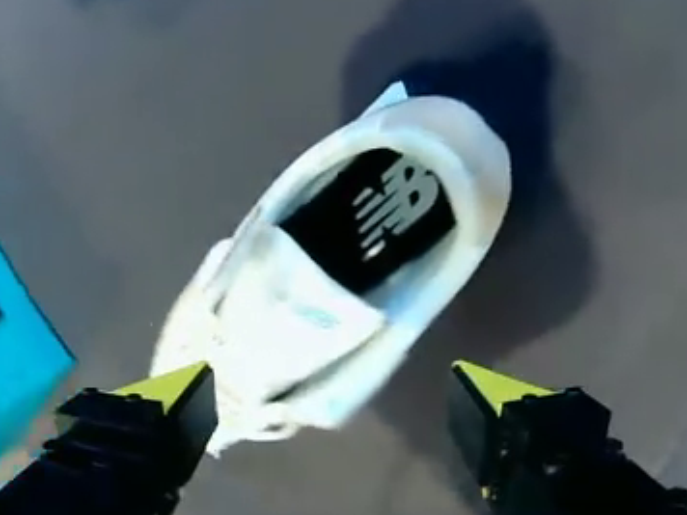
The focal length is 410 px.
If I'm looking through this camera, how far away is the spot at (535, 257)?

That's 23.5 centimeters.

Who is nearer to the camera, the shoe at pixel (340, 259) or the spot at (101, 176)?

The shoe at pixel (340, 259) is closer.

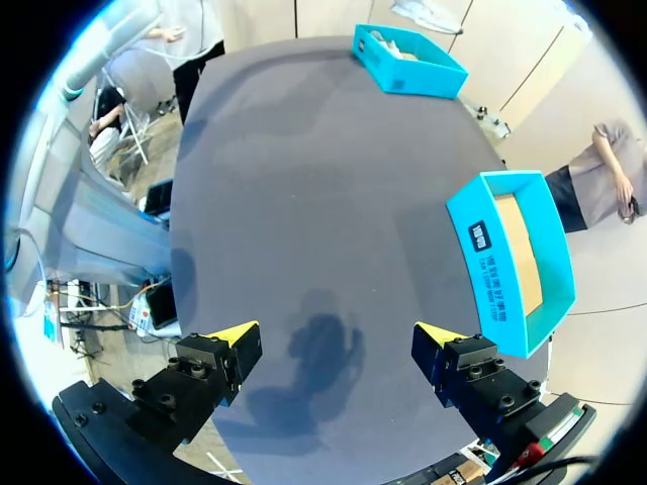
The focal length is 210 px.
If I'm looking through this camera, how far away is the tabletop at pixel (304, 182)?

That's 43.3 centimeters.

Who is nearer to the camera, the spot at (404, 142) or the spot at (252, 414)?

The spot at (252, 414) is closer.

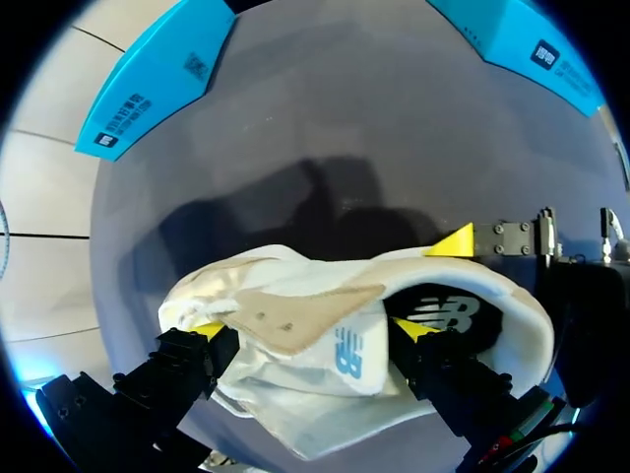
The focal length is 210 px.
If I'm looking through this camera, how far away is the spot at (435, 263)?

That's 8.0 centimeters.

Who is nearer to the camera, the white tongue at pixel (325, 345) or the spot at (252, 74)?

The white tongue at pixel (325, 345) is closer.

